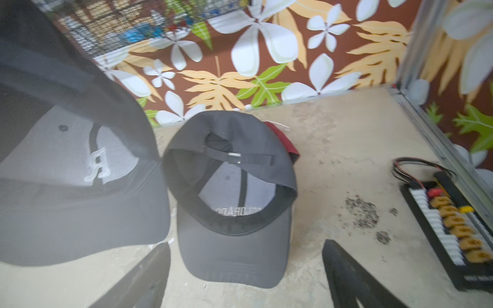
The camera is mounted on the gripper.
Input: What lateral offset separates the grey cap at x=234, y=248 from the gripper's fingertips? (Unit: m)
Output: 0.018 m to the left
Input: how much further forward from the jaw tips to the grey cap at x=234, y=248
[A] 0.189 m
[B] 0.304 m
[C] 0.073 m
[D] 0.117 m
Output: D
